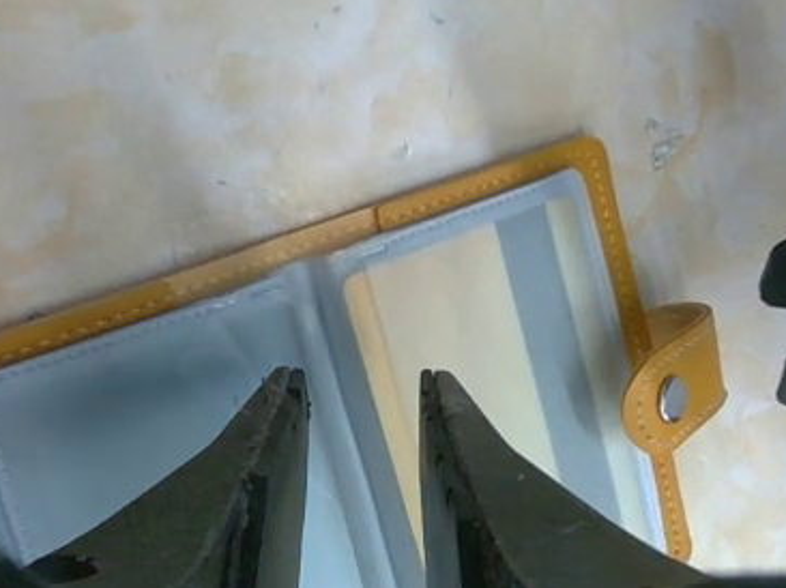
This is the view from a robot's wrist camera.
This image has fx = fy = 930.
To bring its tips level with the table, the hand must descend 2.9 centimeters.
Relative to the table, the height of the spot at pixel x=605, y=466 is 0.0 centimeters.
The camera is 16.2 centimeters above the table.
